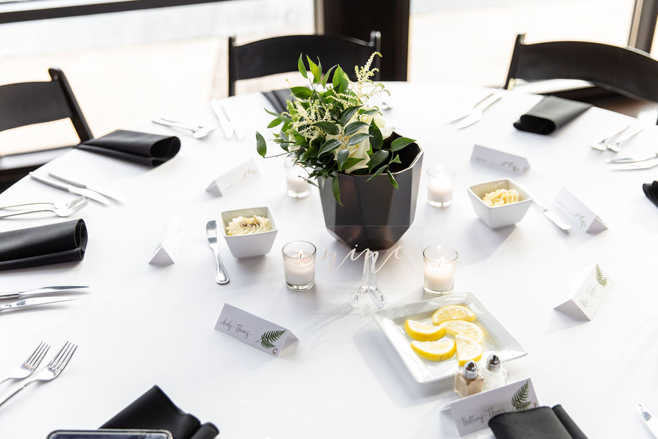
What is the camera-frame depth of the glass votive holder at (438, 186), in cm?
134.1
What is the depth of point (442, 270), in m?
1.056
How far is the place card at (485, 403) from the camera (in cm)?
80.6
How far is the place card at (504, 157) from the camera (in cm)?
147.5
